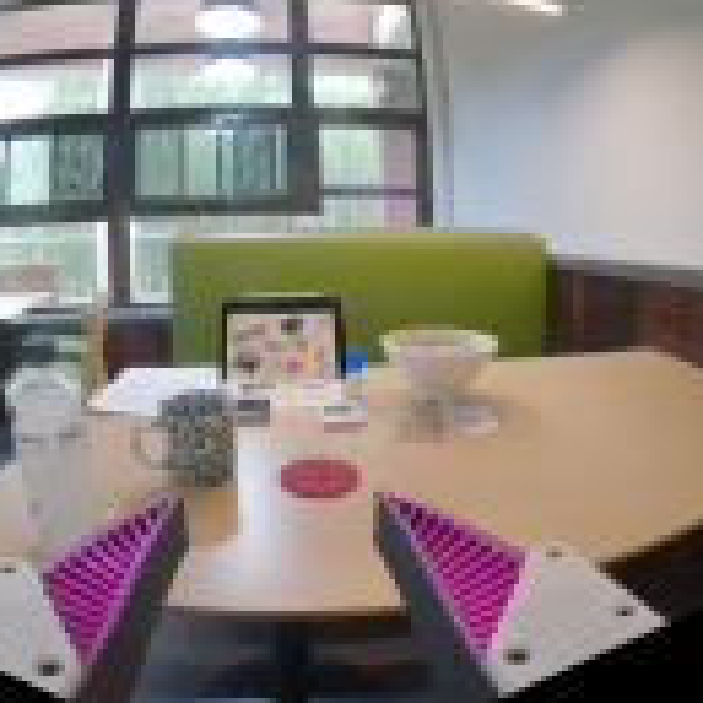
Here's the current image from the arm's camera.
What depth would a depth sensor at the camera report for the surface at (316, 229)? Tell me briefly. -> Approximately 158.3 cm.
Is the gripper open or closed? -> It is open.
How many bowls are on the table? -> There is one bowl on the table.
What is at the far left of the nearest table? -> It is a clear bottle with a dark cap.
